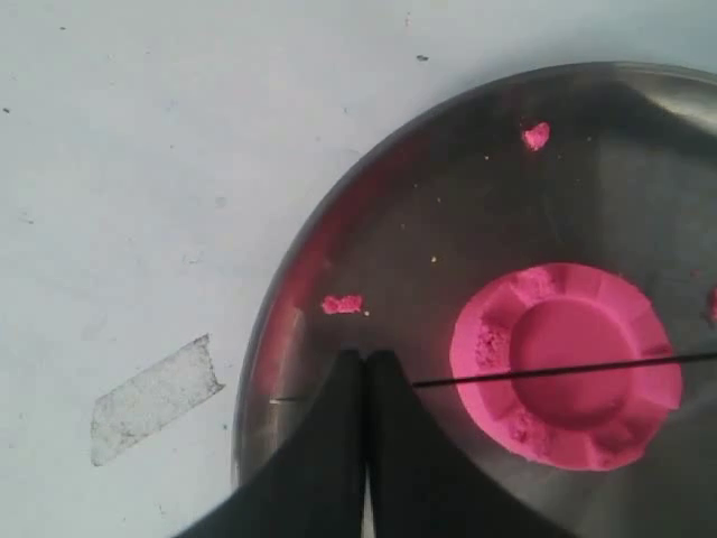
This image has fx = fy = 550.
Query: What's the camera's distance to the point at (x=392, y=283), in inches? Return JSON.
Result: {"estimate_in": 7.9}
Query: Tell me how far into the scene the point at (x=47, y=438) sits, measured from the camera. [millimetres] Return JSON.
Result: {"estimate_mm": 193}
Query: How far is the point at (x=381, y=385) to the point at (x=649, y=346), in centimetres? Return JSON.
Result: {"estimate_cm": 11.8}
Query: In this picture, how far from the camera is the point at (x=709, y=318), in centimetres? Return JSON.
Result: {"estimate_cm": 19.8}
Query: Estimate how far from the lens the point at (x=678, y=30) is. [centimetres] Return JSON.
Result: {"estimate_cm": 22.3}
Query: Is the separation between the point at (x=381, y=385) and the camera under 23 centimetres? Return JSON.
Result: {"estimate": true}
